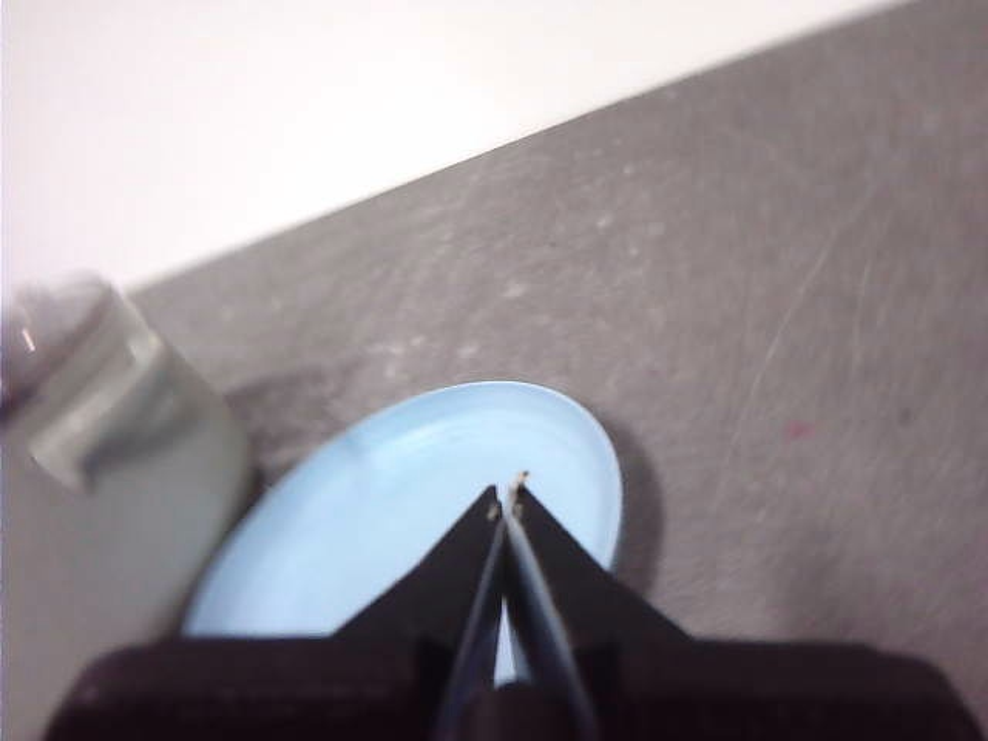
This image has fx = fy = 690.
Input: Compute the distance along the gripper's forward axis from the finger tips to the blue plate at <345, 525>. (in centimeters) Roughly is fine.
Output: 18cm from the fingertips.
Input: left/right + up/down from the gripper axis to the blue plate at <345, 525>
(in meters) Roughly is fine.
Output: The gripper should go 0.08m left and 0.13m down.
